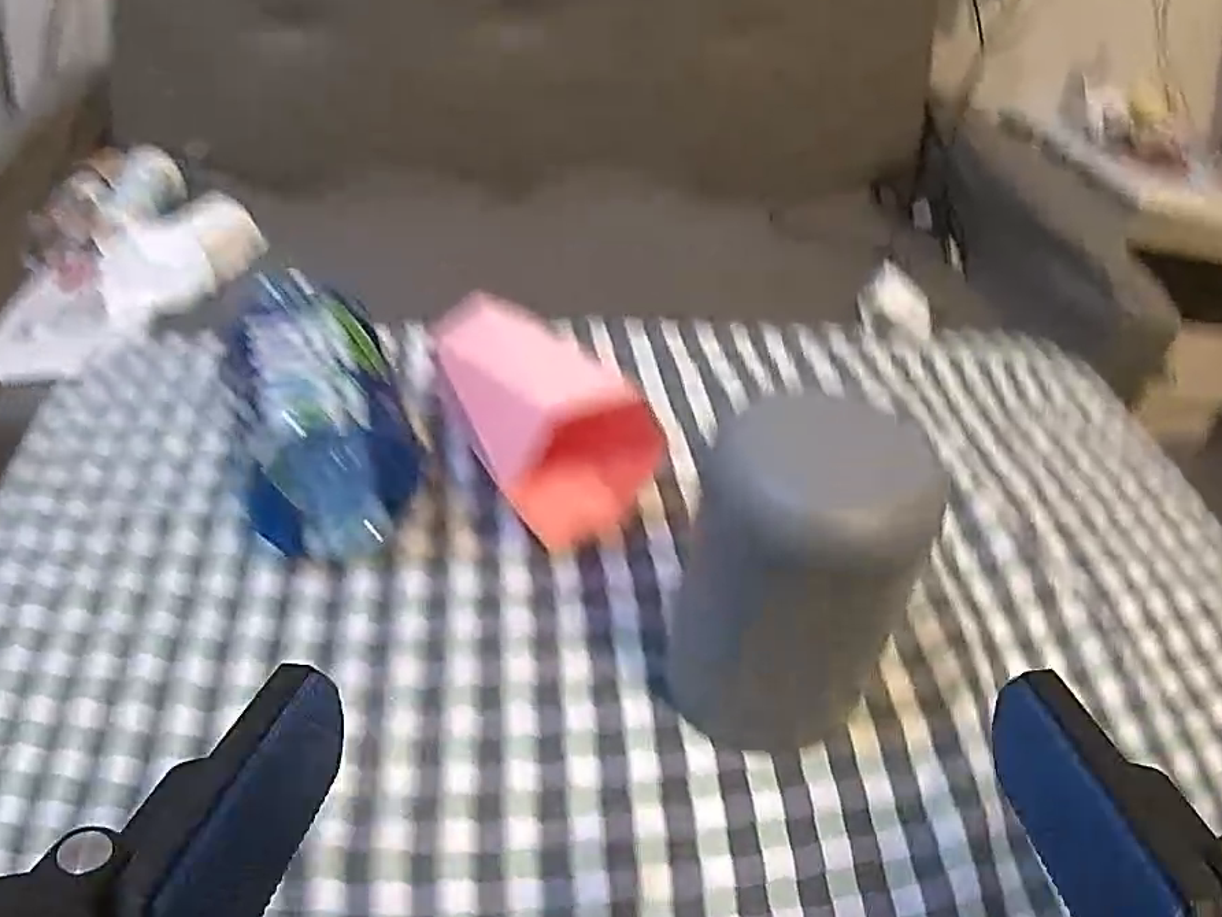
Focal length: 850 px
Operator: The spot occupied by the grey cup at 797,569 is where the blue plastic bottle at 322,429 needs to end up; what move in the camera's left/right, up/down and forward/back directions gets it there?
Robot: right: 5.7 in, down: 1.4 in, back: 2.0 in
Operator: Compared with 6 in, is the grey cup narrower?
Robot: yes
